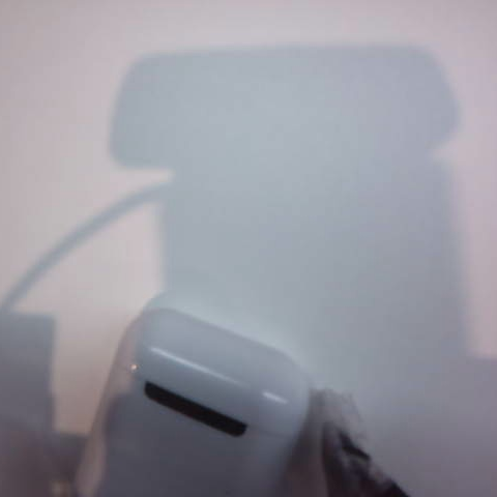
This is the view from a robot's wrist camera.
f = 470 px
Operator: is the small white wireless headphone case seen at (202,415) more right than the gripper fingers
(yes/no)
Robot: yes
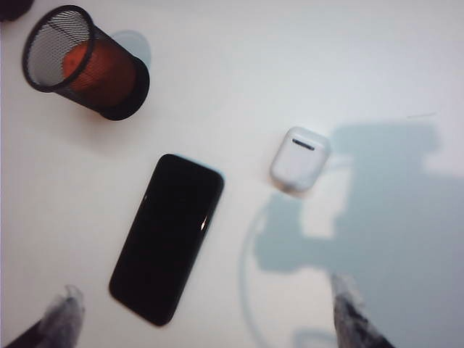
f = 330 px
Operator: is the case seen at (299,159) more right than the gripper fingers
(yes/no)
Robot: yes
